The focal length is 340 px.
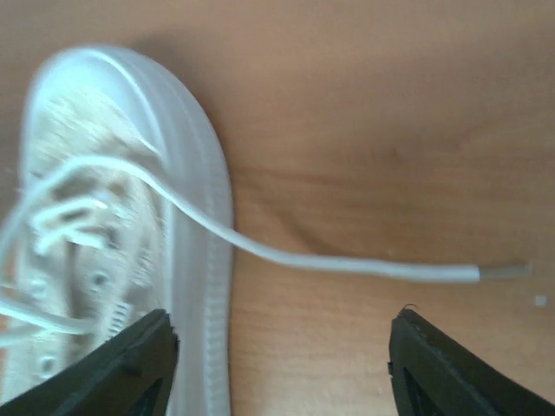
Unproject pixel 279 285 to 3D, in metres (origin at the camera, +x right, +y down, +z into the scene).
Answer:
(0.001, 0.038, 0.164)

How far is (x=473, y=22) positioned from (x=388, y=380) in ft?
0.53

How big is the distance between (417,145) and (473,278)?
6.1cm

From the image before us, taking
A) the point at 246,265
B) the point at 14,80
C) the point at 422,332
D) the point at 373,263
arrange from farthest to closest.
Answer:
the point at 14,80
the point at 246,265
the point at 373,263
the point at 422,332

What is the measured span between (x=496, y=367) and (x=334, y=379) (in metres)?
0.07

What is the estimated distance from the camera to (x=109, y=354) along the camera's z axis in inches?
2.55

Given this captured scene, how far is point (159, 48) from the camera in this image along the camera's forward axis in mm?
207

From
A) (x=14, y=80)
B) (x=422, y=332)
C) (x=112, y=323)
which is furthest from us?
(x=14, y=80)

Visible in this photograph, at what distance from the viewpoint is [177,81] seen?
171mm

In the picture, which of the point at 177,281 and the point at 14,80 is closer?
the point at 177,281

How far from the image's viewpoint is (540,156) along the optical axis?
5.34 inches

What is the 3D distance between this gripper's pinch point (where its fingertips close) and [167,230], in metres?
0.07

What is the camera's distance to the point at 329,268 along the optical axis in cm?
15.7

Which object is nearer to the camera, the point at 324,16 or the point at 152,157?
the point at 152,157

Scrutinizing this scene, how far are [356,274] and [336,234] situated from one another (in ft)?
0.07

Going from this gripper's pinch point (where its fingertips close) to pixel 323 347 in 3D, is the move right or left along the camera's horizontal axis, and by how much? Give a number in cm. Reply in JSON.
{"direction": "right", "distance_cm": 1.9}

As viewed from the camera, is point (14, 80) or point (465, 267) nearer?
point (465, 267)

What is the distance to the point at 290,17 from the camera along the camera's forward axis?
18.0 centimetres

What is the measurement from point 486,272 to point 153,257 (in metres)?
0.14

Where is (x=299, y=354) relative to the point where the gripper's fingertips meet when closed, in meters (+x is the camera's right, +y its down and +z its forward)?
(0.009, 0.034, 0.062)

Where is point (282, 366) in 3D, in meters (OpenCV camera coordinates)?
(0.002, 0.075, 0.159)

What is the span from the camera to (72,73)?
155 millimetres

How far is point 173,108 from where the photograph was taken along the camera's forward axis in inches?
6.15

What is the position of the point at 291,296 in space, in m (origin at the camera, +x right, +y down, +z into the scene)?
(0.007, 0.043, 0.162)

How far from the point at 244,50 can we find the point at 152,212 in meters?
0.11

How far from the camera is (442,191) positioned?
0.15m

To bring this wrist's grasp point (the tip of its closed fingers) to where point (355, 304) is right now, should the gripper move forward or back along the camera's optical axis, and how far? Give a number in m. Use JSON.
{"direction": "forward", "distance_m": 0.057}
